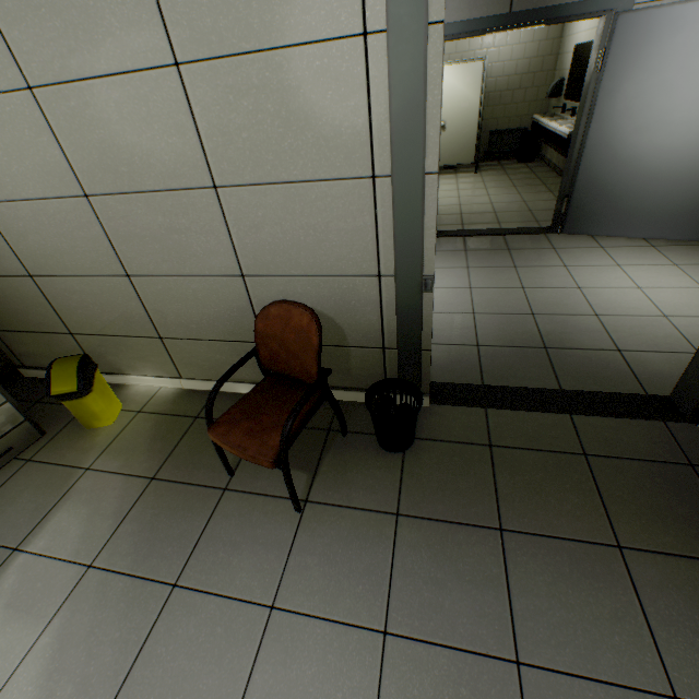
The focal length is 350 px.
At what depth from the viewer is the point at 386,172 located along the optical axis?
61.9 inches

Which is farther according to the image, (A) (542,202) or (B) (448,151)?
(B) (448,151)

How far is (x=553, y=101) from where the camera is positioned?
7.32 m

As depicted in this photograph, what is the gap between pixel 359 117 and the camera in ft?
4.82

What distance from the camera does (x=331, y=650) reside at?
55.2 inches

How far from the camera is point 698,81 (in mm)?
3195

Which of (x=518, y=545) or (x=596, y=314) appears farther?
(x=596, y=314)

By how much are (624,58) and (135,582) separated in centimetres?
558

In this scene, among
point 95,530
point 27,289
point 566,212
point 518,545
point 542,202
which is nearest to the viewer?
point 518,545

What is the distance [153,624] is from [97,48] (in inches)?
99.4

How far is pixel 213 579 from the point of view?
5.45ft

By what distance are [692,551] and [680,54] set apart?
417 centimetres

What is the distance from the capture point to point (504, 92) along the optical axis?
25.0ft

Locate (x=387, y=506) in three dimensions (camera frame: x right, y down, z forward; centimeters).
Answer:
(20, 83, 185)

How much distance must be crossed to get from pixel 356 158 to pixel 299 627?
2042 millimetres

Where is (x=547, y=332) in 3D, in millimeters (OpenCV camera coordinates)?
(1637, -140, 2887)

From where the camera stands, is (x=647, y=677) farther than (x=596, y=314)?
No

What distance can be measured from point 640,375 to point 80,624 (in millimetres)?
3480

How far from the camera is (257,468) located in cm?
213

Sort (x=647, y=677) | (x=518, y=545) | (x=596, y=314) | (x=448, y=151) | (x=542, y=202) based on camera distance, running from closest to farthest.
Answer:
(x=647, y=677) → (x=518, y=545) → (x=596, y=314) → (x=542, y=202) → (x=448, y=151)

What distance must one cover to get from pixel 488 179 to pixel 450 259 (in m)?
4.00

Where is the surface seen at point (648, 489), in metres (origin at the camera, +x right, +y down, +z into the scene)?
(1.52, 0.71, 1.77)

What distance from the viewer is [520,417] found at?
2.22 metres
